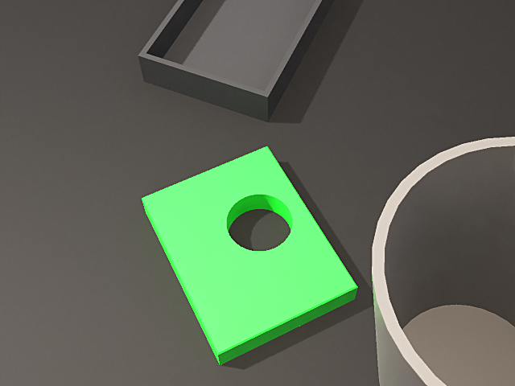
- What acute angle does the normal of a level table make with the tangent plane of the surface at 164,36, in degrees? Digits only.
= 1
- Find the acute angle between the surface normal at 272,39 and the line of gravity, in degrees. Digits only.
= 0
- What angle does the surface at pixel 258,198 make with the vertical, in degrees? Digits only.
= 1
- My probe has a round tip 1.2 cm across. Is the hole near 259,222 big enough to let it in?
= Yes
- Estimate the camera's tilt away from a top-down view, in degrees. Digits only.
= 33
